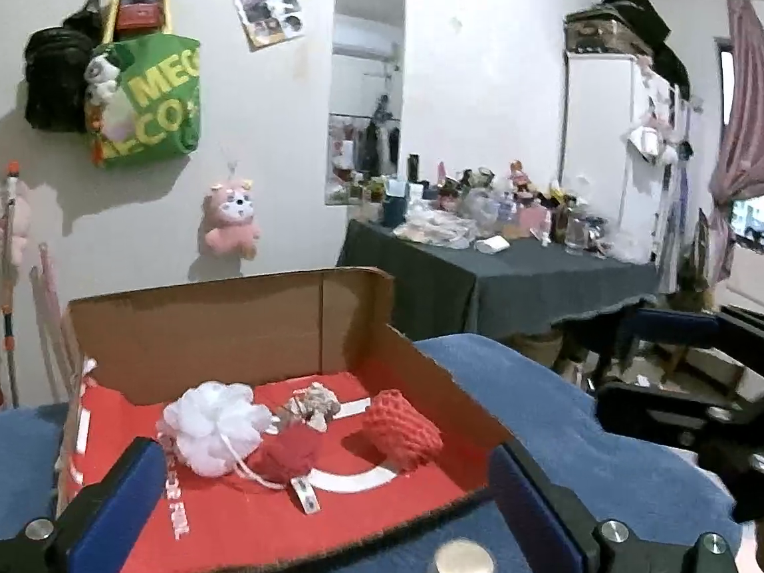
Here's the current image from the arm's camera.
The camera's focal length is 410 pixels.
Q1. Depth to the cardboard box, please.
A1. 46 centimetres

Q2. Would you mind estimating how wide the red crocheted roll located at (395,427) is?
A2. 5 centimetres

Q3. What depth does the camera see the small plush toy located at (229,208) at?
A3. 119 centimetres

